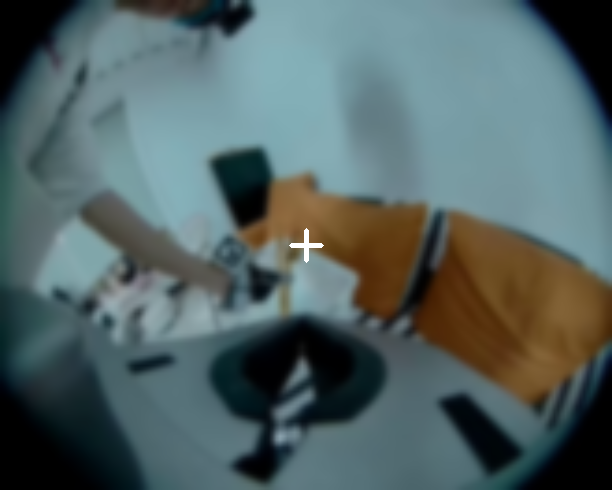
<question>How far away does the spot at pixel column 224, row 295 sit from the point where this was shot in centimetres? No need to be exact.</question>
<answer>26</answer>
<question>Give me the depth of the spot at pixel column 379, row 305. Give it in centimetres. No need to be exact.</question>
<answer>40</answer>
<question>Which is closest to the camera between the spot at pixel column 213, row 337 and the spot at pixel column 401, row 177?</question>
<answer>spot at pixel column 213, row 337</answer>
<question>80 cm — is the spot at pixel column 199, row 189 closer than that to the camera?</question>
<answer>nope</answer>
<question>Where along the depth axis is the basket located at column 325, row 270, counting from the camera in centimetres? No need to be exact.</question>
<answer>42</answer>
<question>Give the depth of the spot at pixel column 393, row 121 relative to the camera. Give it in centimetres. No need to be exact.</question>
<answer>30</answer>
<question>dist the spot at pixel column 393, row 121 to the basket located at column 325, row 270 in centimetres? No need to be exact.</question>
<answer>49</answer>
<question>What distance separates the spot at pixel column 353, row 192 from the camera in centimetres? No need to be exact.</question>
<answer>57</answer>
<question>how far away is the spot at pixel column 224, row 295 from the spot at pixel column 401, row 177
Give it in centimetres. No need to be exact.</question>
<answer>57</answer>
